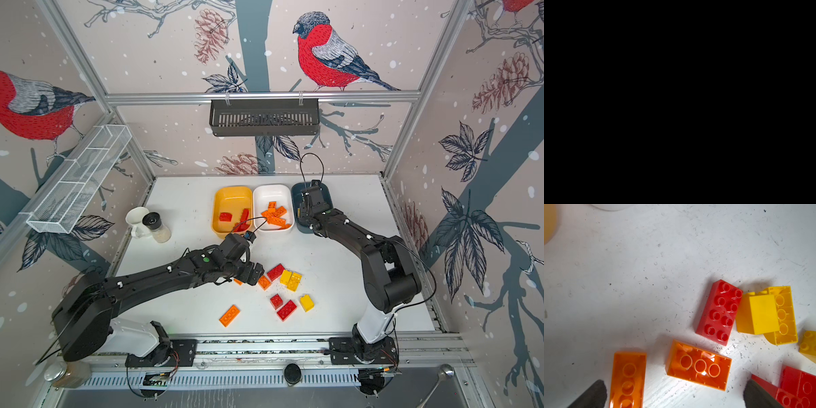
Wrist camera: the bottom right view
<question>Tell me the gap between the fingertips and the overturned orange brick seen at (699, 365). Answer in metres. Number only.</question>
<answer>0.070</answer>
